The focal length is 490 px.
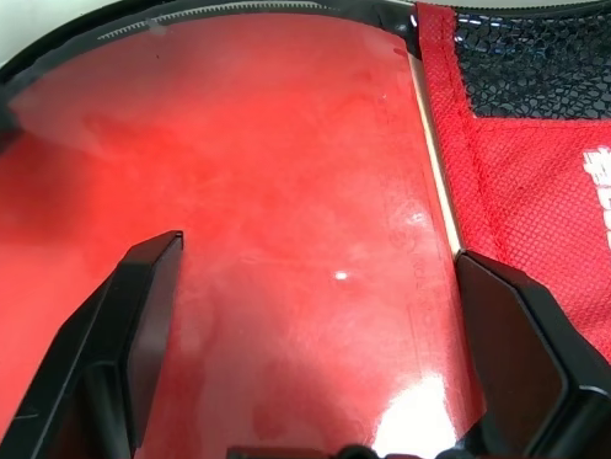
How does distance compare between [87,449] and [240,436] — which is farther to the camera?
[240,436]

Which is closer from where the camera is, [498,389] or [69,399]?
[69,399]

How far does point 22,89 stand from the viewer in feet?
0.494

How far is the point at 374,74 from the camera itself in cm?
15.8

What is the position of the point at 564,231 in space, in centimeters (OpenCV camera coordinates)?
(7.2, 0.1, 13.8)

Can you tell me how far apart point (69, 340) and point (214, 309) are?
0.051m

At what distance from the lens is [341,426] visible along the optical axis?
120 mm

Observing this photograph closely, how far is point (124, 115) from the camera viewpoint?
14.8 centimetres

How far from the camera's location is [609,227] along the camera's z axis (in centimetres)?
13.9

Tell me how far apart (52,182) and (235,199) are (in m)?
0.057

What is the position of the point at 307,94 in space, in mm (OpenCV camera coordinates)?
(1, -41, 148)

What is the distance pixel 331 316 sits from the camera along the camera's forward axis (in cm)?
12.8

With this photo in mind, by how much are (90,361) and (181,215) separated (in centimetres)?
6.7

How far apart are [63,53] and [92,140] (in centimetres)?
3.4

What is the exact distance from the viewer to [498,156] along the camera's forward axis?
14.7 centimetres

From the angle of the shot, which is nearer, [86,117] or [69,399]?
[69,399]

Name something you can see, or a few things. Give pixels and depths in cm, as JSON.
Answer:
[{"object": "ping-pong paddle", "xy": [253, 256], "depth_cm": 13.4}]

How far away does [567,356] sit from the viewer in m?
0.086
